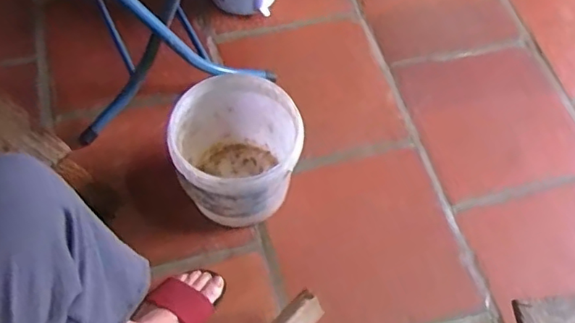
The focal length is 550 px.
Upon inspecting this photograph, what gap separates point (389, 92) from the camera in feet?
3.677

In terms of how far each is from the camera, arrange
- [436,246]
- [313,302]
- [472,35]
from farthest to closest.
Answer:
[472,35]
[436,246]
[313,302]

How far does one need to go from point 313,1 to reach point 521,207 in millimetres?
638

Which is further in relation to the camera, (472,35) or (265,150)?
(472,35)

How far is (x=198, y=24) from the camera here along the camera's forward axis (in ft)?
3.955

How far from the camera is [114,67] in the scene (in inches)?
41.36

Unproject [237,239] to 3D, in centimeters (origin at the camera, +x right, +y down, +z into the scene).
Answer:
(-8.7, 13.5, 95.9)

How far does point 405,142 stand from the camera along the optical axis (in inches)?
42.91

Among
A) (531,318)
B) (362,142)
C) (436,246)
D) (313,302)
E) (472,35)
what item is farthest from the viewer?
(472,35)

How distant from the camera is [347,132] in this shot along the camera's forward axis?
1.119 meters

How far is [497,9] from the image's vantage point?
1259 millimetres

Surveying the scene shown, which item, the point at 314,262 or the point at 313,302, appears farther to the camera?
the point at 314,262

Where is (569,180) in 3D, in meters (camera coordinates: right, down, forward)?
(0.548, 0.037, 1.075)

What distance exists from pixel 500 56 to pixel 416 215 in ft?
1.434

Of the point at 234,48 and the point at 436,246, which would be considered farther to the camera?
the point at 234,48

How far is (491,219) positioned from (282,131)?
0.422 metres

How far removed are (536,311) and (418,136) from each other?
0.490 metres

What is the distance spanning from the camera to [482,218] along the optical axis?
3.380 feet

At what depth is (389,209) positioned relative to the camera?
3.326ft

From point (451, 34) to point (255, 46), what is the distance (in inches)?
18.25

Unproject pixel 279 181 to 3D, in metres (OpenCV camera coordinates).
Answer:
(-0.013, 0.031, 0.848)

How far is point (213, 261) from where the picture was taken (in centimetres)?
94.4

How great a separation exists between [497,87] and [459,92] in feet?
0.270
